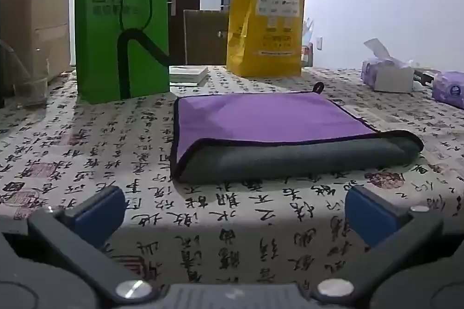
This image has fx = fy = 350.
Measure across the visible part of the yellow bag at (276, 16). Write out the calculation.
Real size ≈ 19.3 cm
Opposite edges: (229, 14), (303, 18)
Apparent size = √((303 − 229)² + (18 − 14)²) = 74 px
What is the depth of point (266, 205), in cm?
29.5
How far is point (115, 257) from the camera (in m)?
0.256
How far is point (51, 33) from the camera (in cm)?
70.0
